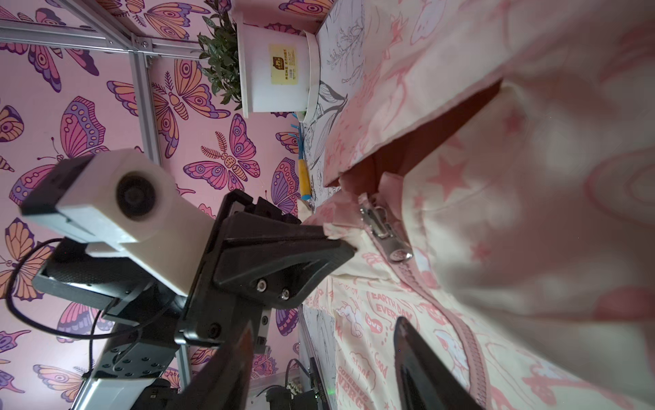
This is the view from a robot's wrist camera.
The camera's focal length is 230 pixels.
**If I'm looking through this camera, how far away is pixel (253, 193)?
a. 15.6 inches b. 27.9 inches**
b

**Camera-to-pixel (326, 19) range?
a. 14.8 inches b. 9.2 inches c. 24.0 inches d. 38.6 inches**
a

**Who is nearer to the camera, pixel (279, 332) or pixel (124, 242)?
a. pixel (124, 242) b. pixel (279, 332)**
a

**In this photo, does pixel (265, 233) lie less than 3.9 inches from the point the shot was taken from?
a. No b. Yes**
a

**Given pixel (108, 94) and pixel (222, 388), return the one farther from the camera.
a. pixel (222, 388) b. pixel (108, 94)**
b

**Give me the direct distance from pixel (108, 94) to pixel (265, 233).
a. 27.9 inches b. 13.9 inches**
a

